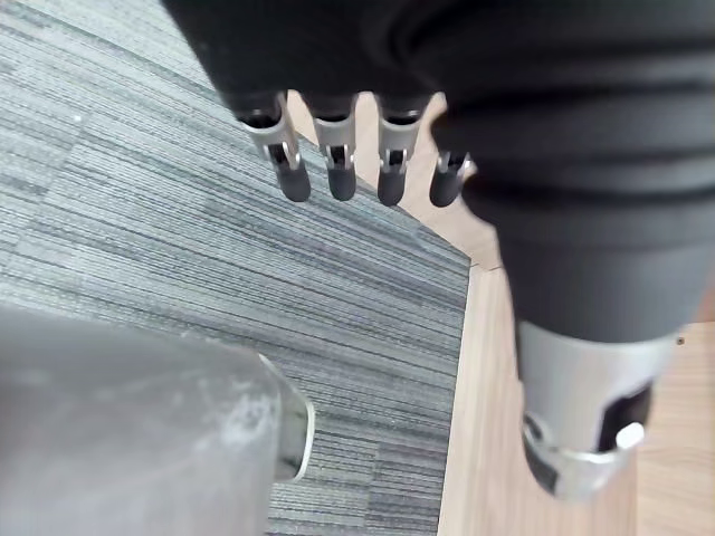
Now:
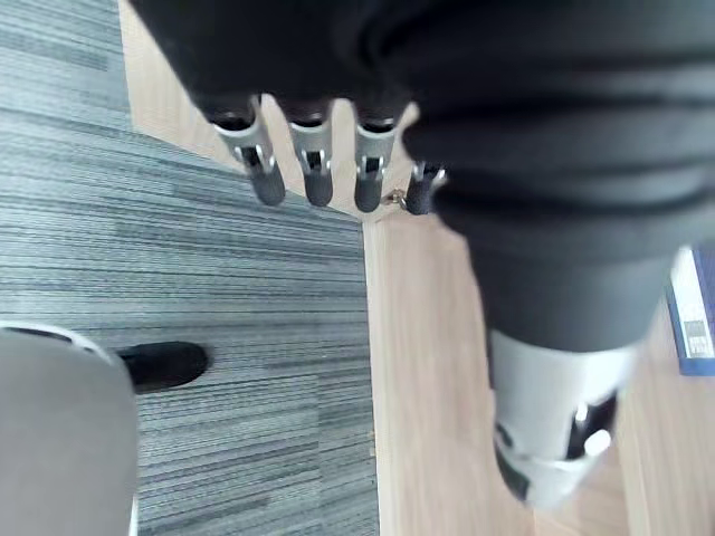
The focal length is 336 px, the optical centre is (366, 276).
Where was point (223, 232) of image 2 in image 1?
[316, 239]
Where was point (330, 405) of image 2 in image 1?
[386, 492]
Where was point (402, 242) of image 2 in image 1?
hidden
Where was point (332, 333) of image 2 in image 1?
[408, 393]
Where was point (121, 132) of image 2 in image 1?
hidden
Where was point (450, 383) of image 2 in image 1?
[551, 509]
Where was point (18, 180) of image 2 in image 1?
[122, 127]
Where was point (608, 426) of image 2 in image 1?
on the gripper
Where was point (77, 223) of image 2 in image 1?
[167, 188]
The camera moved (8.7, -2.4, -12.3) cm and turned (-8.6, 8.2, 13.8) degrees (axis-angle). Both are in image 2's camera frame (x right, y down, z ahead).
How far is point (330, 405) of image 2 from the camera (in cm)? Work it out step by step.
In image 1: (386, 492)
Lens distortion: small
Corrected for the turn = (386, 492) rotated by (8.6, -8.2, -13.8) degrees = (380, 421)
Parallax in x = 380 - 330 = 50 px
Pixels from centre = 380 - 366 = 14 px
Depth = (focal length * move right - pixels from centre * move ahead) / parallax = (336 * 8.7 - 14 * (-12.3)) / 50 = (2923.2 - (-172.2)) / 50 = 3095.4 / 50 = 61.9 cm
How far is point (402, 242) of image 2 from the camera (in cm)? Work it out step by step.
In image 1: hidden, so can't triangulate
Depth by eye ≈ 70.5 cm
